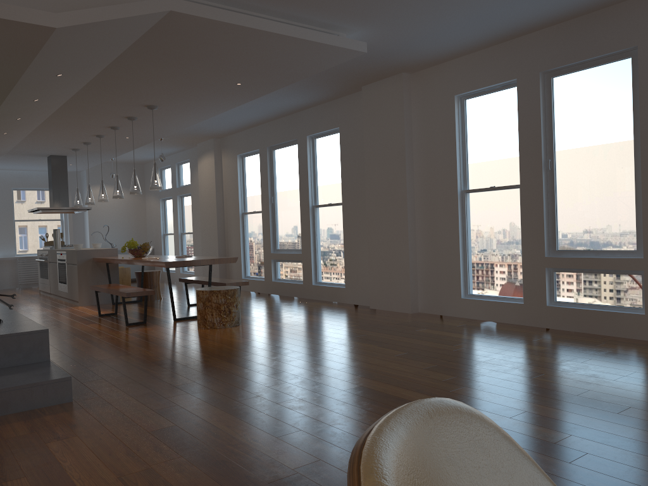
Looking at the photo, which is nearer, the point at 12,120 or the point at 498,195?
the point at 498,195

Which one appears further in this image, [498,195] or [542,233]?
[498,195]

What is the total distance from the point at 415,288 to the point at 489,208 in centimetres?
128

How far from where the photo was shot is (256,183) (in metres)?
9.38

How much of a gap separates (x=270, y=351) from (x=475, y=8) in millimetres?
3228

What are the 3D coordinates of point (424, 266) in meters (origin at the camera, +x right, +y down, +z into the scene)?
(1.13, 0.26, 6.30)

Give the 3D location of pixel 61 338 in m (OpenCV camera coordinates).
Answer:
(-2.60, 0.95, 5.57)

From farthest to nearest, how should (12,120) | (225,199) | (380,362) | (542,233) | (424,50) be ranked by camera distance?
1. (225,199)
2. (12,120)
3. (424,50)
4. (542,233)
5. (380,362)

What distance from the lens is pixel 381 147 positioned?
260 inches

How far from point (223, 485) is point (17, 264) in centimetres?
1172

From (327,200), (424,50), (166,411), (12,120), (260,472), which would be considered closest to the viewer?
(260,472)

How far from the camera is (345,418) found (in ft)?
9.45

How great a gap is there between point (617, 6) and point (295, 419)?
4.11 meters

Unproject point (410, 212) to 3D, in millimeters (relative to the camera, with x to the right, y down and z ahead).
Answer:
(974, -346, 6330)

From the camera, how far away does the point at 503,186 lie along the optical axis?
551 centimetres

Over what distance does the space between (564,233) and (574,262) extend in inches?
11.7

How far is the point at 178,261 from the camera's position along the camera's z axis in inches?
241

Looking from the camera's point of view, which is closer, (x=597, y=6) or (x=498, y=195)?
(x=597, y=6)

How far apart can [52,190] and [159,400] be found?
8031 millimetres

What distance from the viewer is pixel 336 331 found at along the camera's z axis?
211 inches

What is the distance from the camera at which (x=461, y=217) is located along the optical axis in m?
5.92

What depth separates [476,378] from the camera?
3.55m

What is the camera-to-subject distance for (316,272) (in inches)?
317
